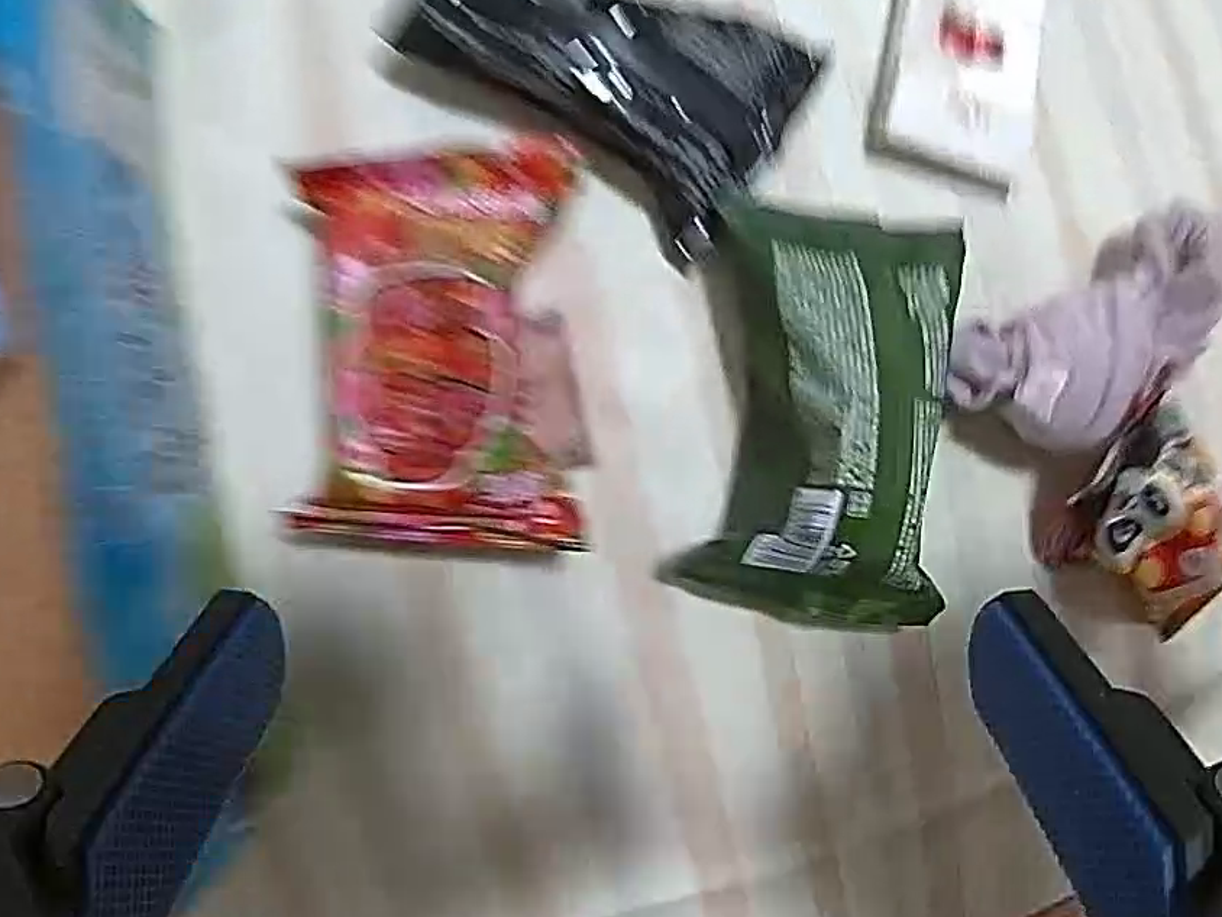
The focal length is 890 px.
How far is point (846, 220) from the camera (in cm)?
25.7
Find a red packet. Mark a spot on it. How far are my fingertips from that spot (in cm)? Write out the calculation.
Where the fingertips would meet: pixel (620, 571), depth ≈ 13.1 cm
Red packet: pixel (443, 345), depth ≈ 23.3 cm
Ahead = object depth − fingertip depth = 23.3 − 13.1 = 10.2 cm
Right of the fingertips ≈ -4.7 cm
Down from the fingertips ≈ -3.3 cm
Straight-line distance = √(ahead² + right² + down²) = √(10.2² + (-4.7)² + (-3.3)²) = 11.7 cm
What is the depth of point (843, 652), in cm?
27.0
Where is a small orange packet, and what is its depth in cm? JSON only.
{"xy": [1182, 519], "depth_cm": 23.6}
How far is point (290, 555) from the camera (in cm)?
25.3
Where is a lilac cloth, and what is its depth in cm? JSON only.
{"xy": [1124, 331], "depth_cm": 24.4}
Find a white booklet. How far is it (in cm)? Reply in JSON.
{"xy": [965, 41], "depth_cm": 27.9}
